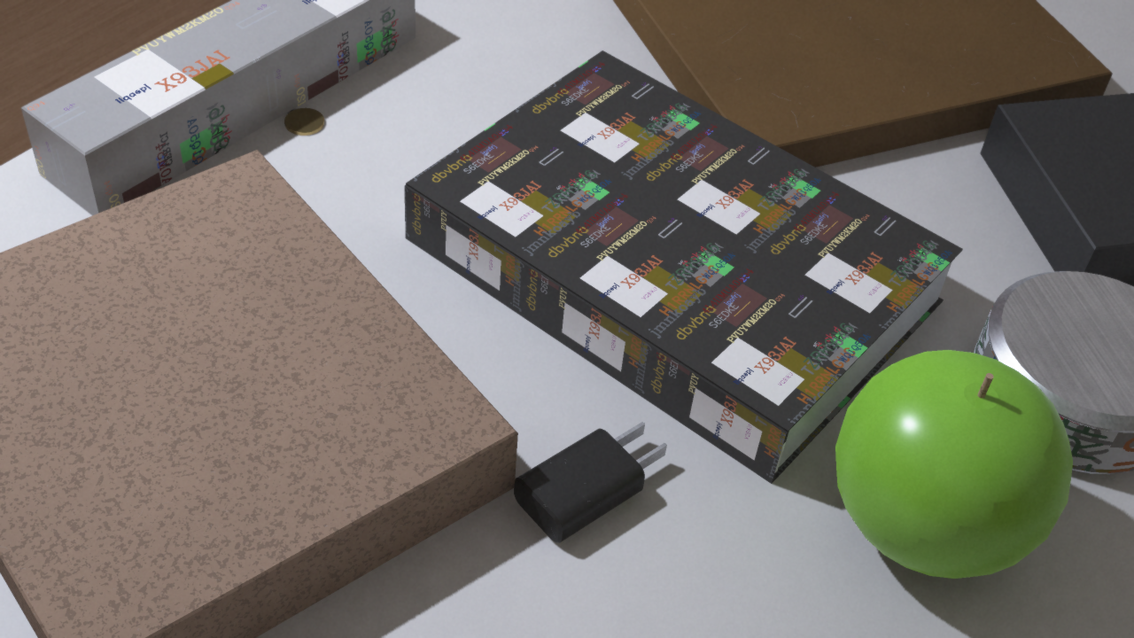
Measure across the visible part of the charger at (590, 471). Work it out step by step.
Actual span ≈ 2.8 cm
Opposite edges: (573, 443), (613, 507)
Apparent span = sqrt((613 - 573)^2 + (507 - 443)^2) = 75 px
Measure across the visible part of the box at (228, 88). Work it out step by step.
Actual span ≈ 5.8 cm
Opposite edges: (193, 19), (251, 133)
Apparent span = sqrt((251 - 193)^2 + (133 - 19)^2) = 128 px
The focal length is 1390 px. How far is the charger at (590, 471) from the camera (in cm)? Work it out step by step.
Depth = focal length * actual span / apparent span = 1390 * 2.8 / 75 = 51.9 cm
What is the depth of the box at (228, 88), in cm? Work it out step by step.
Depth = focal length * actual span / apparent span = 1390 * 5.8 / 128 = 63.0 cm
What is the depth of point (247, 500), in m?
0.470
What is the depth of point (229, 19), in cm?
64.8
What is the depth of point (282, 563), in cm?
45.5
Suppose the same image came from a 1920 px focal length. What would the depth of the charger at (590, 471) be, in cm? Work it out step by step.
Depth = focal length * actual span / apparent span = 1920 * 2.8 / 75 = 71.7 cm
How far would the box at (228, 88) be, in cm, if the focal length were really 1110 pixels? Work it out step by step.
Depth = focal length * actual span / apparent span = 1110 * 5.8 / 128 = 50.3 cm
